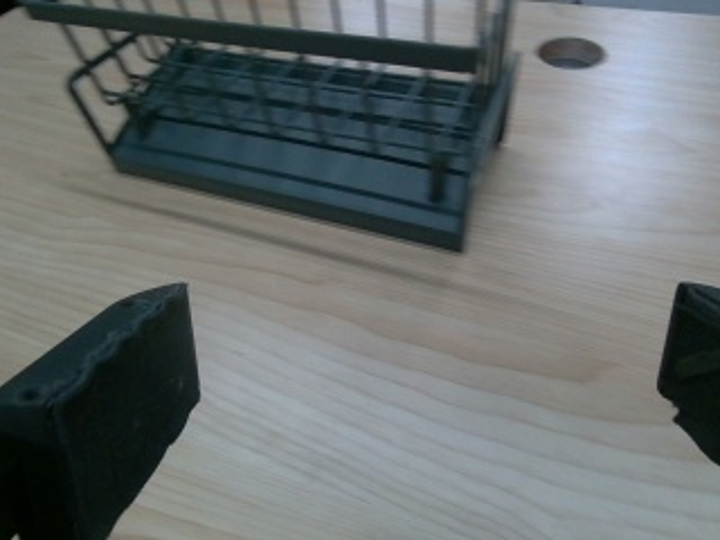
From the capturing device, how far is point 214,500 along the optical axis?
18.3 centimetres

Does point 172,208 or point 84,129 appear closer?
point 172,208

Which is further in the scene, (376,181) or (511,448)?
(376,181)

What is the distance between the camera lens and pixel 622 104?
308 millimetres

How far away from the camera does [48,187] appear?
1.045 feet

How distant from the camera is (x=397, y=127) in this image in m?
0.28

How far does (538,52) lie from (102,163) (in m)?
0.32

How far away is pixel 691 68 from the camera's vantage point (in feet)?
1.07

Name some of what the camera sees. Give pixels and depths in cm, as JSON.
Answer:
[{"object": "basket", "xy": [304, 124], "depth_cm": 29.3}]

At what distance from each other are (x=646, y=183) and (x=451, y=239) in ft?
0.39

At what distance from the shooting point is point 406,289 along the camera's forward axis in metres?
0.23

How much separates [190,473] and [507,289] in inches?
6.10

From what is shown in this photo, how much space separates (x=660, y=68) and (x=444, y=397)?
11.58 inches

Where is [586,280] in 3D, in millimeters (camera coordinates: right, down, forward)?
(106, 5, 224)

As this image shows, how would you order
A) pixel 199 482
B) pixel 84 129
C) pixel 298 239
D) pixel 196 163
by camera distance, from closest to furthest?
pixel 199 482 → pixel 298 239 → pixel 196 163 → pixel 84 129

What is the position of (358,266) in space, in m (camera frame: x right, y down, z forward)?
(0.000, -0.002, 0.246)

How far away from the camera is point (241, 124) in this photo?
0.29 meters

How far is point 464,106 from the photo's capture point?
9.95 inches
